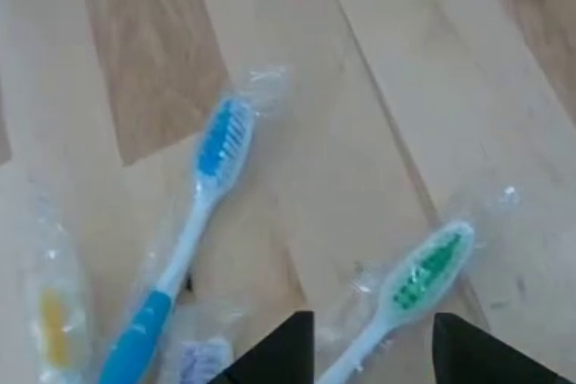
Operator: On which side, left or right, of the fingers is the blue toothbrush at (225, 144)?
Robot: left
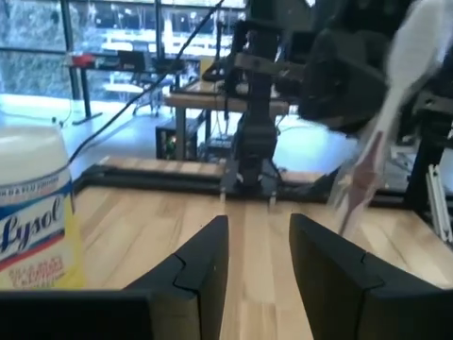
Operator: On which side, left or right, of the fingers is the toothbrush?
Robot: right
